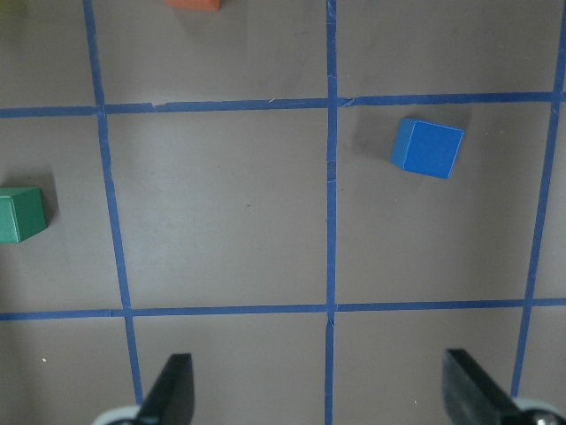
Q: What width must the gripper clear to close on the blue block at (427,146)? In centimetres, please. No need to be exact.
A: Around 6 centimetres
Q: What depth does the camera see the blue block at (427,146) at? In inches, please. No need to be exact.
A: Around 16 inches
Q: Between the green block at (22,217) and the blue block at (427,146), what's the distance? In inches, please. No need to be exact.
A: Around 16 inches
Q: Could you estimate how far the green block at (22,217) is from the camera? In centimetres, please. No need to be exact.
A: Around 43 centimetres
